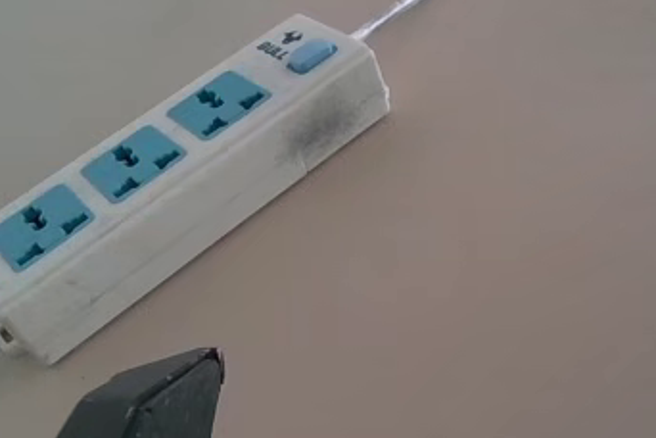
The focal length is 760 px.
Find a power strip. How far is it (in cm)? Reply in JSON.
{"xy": [179, 183], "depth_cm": 28.4}
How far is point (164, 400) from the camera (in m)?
0.081
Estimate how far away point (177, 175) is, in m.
0.284
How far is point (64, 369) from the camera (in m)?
0.286
